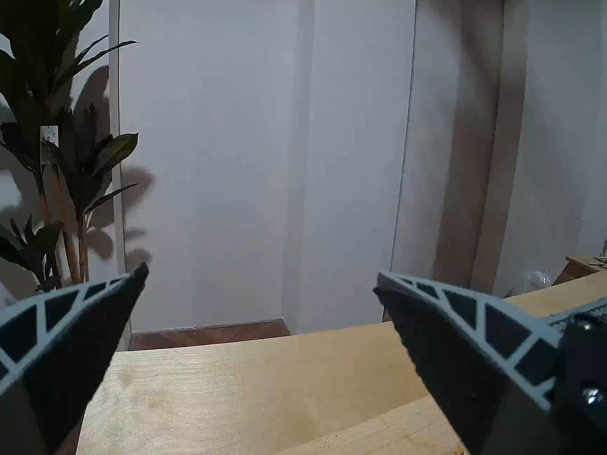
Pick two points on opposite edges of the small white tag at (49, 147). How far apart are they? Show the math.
Real size: about 12.5 cm
Opposite edges: (49, 125), (49, 163)
Apparent size = 163 - 125 = 38 px
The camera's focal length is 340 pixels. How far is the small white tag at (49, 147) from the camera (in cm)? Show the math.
Depth = focal length * real size / apparent size = 340 * 12.5 / 38 = 111.8 cm
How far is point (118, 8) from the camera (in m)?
1.335
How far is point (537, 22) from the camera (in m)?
1.706
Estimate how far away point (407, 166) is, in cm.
187.2
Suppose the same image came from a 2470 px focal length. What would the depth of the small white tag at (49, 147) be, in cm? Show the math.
Depth = focal length * real size / apparent size = 2470 * 12.5 / 38 = 812.5 cm
